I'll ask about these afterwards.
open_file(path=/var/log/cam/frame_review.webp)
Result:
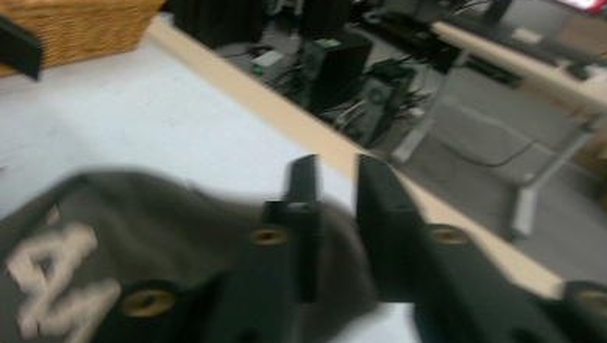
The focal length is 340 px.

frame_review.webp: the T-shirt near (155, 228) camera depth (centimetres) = 27.7
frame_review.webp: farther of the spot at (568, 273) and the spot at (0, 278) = spot at (568, 273)
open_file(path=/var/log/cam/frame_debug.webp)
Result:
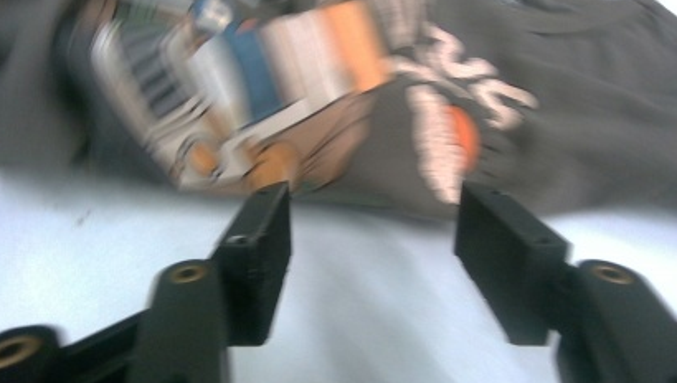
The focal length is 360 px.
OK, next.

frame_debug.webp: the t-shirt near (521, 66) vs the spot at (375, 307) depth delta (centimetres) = 5.4
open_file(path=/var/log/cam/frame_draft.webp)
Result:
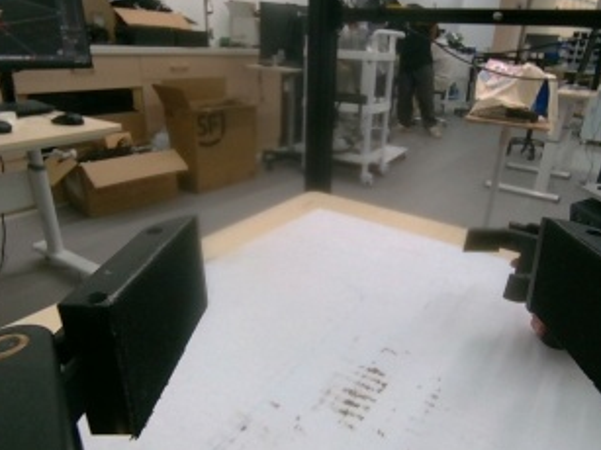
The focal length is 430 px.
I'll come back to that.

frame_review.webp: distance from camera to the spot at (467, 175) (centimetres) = 165.9
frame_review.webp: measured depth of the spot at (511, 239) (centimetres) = 139.1
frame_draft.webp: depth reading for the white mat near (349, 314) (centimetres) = 45.8
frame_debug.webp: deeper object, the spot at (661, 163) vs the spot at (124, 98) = spot at (661, 163)
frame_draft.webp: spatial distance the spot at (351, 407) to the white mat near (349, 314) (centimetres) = 13.0
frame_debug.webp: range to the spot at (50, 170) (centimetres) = 15.5
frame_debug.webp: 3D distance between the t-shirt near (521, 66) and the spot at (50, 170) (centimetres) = 22.3
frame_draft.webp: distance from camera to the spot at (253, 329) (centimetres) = 43.0
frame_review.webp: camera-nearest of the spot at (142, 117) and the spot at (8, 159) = spot at (8, 159)
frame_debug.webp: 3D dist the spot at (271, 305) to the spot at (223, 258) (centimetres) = 1.7
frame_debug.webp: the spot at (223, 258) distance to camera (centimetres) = 6.8
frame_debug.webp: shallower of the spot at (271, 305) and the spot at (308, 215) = spot at (271, 305)
